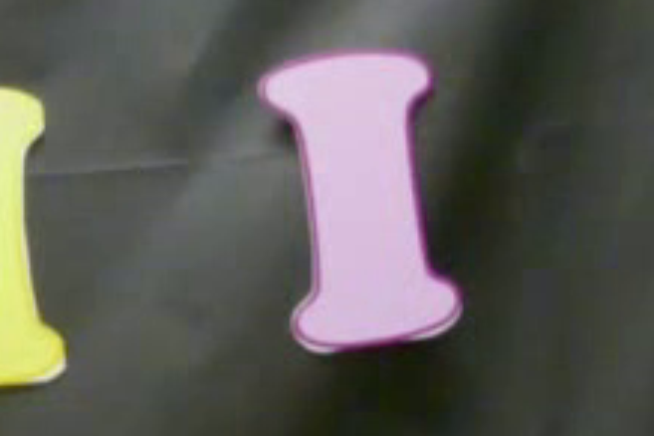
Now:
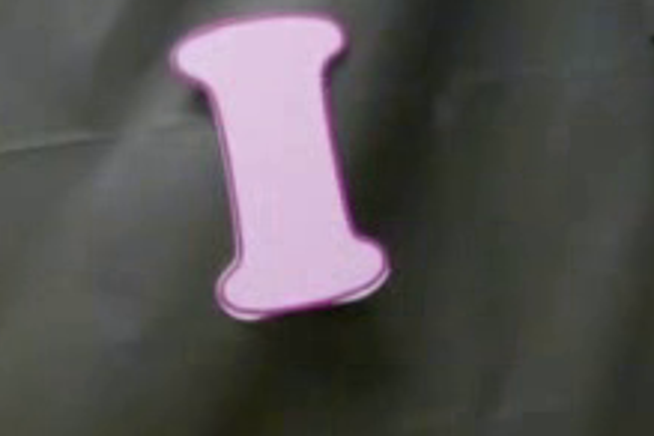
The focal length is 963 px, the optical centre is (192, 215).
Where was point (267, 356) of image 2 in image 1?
[336, 390]
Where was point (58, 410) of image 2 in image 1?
[124, 432]
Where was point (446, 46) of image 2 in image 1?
[527, 90]
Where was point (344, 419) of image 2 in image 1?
out of view
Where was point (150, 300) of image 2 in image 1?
[224, 328]
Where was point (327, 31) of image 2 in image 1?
[414, 70]
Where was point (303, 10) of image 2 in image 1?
[391, 48]
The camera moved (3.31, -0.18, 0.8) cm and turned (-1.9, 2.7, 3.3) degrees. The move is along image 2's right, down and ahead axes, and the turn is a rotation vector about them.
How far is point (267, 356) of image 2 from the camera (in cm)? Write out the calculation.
Match in image 1: (336, 390)
Lens distortion: too large to triangulate
Estimated depth: about 88.8 cm
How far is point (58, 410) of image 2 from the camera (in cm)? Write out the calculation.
Match in image 1: (124, 432)
Lens distortion: too large to triangulate
Estimated depth: about 85.5 cm
